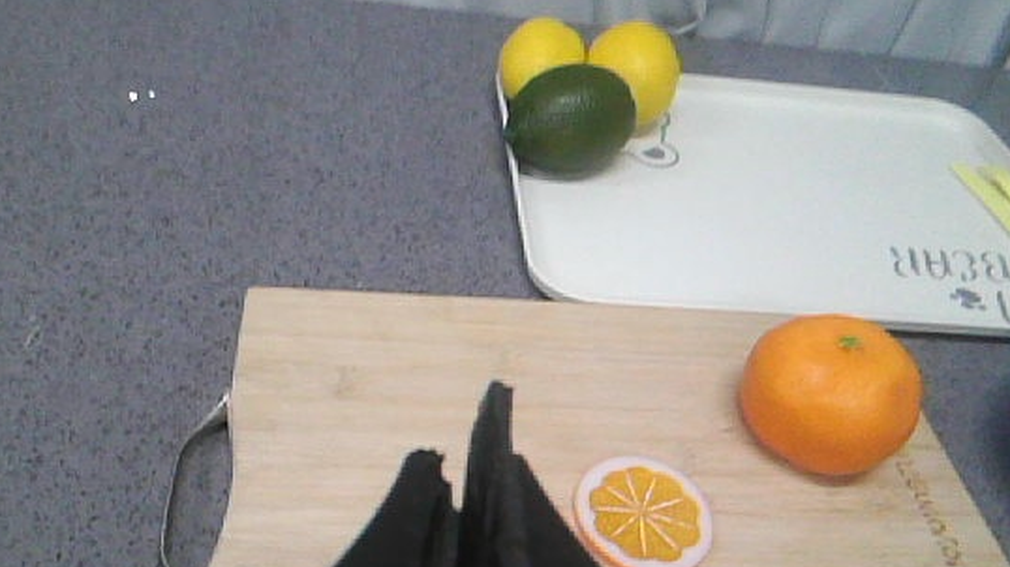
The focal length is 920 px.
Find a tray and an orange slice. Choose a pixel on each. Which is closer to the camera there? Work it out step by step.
Tray: at (770, 199), depth ≈ 59.8 cm
Orange slice: at (642, 515), depth ≈ 37.9 cm
Comparison: 37.9 < 59.8
Closer: orange slice
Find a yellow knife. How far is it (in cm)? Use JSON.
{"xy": [1005, 211], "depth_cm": 62.1}
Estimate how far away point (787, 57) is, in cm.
77.5
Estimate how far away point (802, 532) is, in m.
0.390
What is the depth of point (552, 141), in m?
0.550
